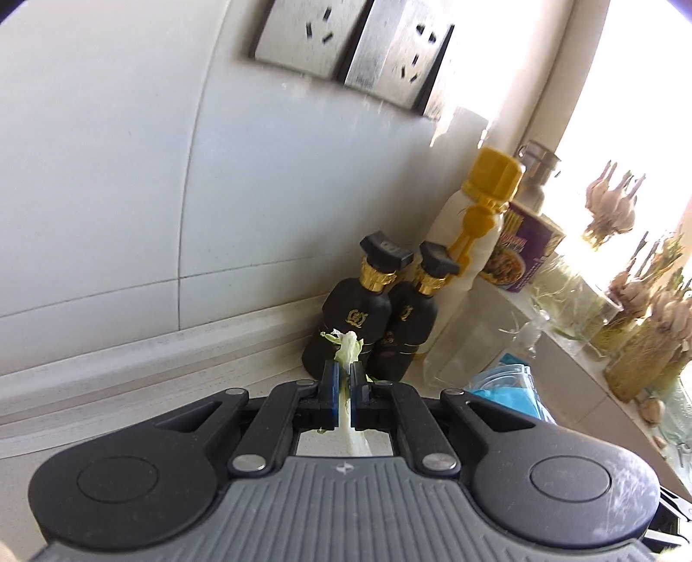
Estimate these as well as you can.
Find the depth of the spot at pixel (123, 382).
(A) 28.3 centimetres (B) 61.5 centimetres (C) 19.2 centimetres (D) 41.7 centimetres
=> C
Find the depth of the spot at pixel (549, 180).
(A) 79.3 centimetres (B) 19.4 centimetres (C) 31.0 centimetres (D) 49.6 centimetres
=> C
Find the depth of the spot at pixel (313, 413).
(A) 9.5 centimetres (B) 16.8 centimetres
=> A
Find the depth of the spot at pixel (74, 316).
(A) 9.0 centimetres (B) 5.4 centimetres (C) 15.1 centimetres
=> C
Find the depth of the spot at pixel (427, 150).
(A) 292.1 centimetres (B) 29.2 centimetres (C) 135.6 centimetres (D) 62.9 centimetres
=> B
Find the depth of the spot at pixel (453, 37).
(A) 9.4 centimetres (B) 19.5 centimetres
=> B
